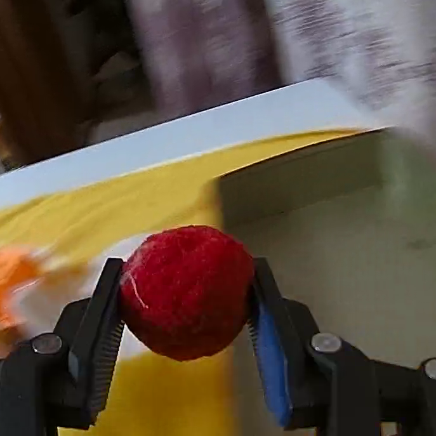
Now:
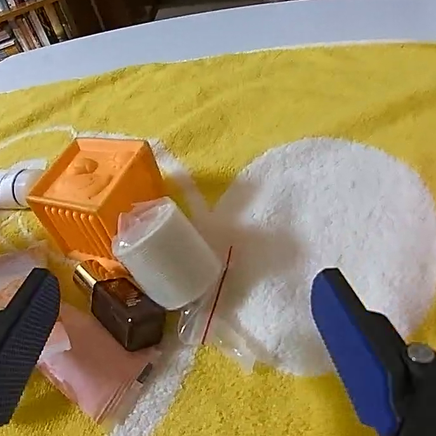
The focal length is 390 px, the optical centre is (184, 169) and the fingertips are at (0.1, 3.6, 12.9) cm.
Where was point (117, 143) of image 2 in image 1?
[25, 247]
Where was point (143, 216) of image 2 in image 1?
[21, 288]
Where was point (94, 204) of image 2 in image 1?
out of view
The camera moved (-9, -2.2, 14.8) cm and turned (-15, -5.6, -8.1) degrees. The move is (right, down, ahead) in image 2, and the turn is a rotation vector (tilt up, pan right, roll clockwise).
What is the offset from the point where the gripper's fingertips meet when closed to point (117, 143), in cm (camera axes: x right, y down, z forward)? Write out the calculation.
Match in image 1: (25, 247)
Lens distortion: too large to triangulate
Depth ≈ 21.8 cm
Right of the camera = (x - centre x) × depth / focal length = (117 - 184) × 21.8 / 390 = -3.7 cm
Down from the camera = (y - centre y) × depth / focal length = (143 - 169) × 21.8 / 390 = -1.5 cm
From the fingertips = (right, down, depth) - fingertips = (-3.7, -1.5, 21.8) - (0.1, 3.6, 12.9) = (-3.8, -5.1, 8.9) cm
If I closed now, would that point be between the fingertips? no
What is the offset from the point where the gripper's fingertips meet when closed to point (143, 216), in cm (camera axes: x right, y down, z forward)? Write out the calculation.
Match in image 1: (21, 288)
Lens distortion: too large to triangulate
Depth ≈ 17.2 cm
Right of the camera = (x - centre x) × depth / focal length = (143 - 184) × 17.2 / 390 = -1.8 cm
Down from the camera = (y - centre y) × depth / focal length = (216 - 169) × 17.2 / 390 = 2.1 cm
From the fingertips = (right, down, depth) - fingertips = (-1.8, 2.1, 17.2) - (0.1, 3.6, 12.9) = (-1.9, -1.5, 4.3) cm
If I closed now, would that point be between the fingertips? no
